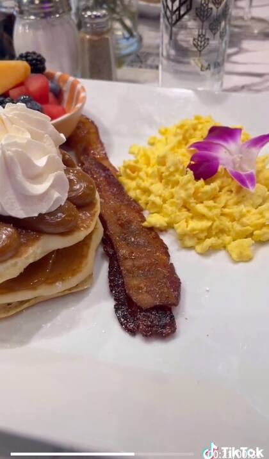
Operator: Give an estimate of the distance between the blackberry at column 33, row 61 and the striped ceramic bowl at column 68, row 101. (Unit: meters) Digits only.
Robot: 0.047
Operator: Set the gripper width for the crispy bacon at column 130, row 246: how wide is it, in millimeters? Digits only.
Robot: 39
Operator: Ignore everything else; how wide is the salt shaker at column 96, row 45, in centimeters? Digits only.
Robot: 3.4
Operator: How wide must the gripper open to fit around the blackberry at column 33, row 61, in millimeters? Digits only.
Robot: 18
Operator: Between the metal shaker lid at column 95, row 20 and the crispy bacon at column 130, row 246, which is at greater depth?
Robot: metal shaker lid
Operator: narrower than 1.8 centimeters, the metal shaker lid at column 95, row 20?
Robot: nope
